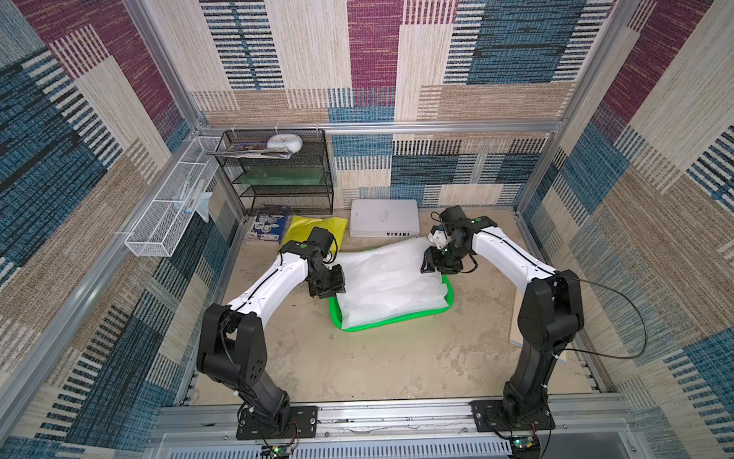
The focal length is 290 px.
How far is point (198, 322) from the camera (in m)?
0.944
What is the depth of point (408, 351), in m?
0.873
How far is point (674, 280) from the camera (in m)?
0.635
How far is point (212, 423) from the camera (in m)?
0.757
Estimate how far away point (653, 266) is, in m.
0.677
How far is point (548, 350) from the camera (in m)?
0.527
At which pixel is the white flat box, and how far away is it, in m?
(371, 218), 1.154 m
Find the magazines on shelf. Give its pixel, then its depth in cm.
(252, 148), 94.4 cm
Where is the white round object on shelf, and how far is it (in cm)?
(293, 143), 90.1 cm
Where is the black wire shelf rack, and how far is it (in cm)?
(282, 171), 108.7 cm
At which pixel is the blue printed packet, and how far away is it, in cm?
(269, 227), 113.9 cm
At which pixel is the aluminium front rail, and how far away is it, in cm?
(405, 430), 73.9 cm
